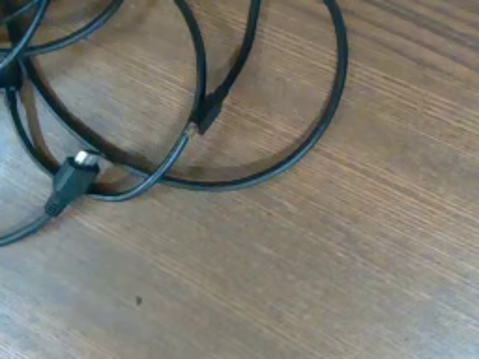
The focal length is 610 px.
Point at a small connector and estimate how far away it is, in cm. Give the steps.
Position in the image: (75, 176)
Opposite edges: (49, 215), (92, 152)
Span in pixels = sqrt((92 - 49)**2 + (215 - 152)**2) = 76 px
Physical span ~ 4.8 cm
Depth = focal length * physical span / span in pixels = 610 * 4.8 / 76 = 38.5 cm
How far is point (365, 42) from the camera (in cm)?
34.2
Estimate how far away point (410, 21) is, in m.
0.337
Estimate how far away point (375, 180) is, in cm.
33.5
